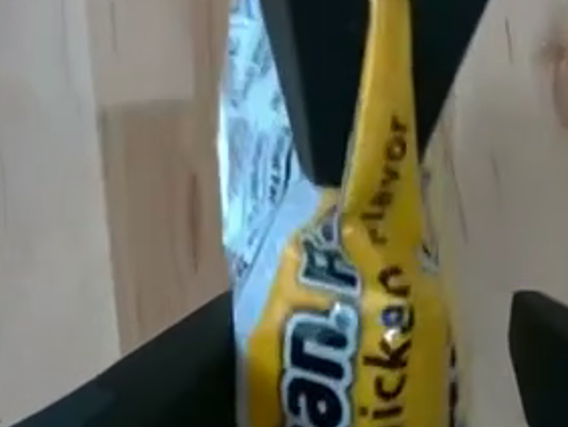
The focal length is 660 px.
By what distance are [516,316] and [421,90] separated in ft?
0.155

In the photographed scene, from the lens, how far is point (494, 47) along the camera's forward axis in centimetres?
21.1

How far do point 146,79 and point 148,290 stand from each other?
2.48 inches

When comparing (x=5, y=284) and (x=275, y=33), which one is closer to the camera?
(x=275, y=33)

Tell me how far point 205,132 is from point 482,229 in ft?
0.294

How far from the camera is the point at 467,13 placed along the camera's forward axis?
72mm

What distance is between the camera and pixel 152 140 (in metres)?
0.197

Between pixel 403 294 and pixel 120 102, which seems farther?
pixel 120 102

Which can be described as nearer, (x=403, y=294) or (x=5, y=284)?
(x=403, y=294)

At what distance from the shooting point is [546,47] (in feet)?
0.697

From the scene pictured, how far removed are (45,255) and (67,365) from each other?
0.031 meters

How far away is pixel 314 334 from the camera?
0.231 ft

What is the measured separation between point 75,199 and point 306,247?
13.5 cm

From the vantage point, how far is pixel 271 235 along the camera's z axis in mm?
78

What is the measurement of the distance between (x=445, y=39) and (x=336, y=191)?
0.021 m

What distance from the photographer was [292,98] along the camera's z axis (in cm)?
7.5

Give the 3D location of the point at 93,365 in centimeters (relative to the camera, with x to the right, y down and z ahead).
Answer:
(-5.2, 4.2, 18.4)

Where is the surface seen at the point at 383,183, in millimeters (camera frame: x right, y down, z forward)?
(11, -3, 70)

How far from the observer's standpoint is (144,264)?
19.0 centimetres

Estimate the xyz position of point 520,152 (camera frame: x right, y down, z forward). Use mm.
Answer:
(76, -19, 205)

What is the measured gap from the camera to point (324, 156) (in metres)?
0.075
